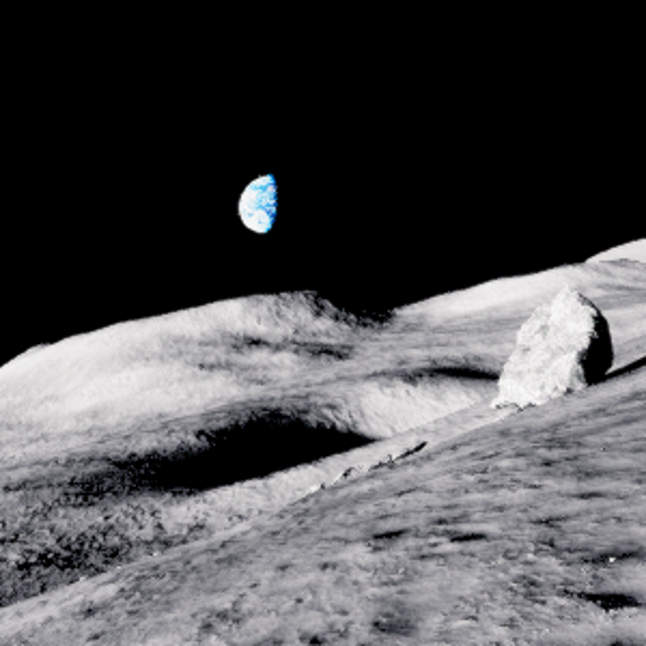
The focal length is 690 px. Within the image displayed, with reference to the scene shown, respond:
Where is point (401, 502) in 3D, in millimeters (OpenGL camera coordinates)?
(1805, -3660, -15669)

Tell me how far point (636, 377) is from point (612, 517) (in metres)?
20.9

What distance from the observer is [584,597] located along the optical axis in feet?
22.5

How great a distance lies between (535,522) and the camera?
997 centimetres

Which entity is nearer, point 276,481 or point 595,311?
point 595,311

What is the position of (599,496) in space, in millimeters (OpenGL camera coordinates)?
(4052, -2415, -10244)

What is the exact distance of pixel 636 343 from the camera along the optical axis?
65.8 meters

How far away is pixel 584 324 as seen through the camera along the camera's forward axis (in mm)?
38058

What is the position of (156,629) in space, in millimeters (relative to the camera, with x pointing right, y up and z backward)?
(-2336, -4341, -11681)

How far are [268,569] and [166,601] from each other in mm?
2017

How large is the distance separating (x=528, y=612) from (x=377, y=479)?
1963 centimetres

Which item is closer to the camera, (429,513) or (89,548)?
(429,513)

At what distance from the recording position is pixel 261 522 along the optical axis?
24.8 m

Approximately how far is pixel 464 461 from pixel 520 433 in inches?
143

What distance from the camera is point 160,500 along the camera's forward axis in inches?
3327

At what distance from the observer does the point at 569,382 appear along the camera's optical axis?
3578cm

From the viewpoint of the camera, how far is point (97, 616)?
1508 cm

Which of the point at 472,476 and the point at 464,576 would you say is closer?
the point at 464,576

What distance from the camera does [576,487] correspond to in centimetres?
1117

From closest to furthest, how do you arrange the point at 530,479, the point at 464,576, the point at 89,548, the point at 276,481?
the point at 464,576, the point at 530,479, the point at 89,548, the point at 276,481

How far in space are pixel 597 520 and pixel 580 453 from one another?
4.83 m

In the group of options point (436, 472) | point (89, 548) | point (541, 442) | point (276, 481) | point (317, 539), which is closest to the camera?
point (317, 539)

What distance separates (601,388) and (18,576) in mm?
51903
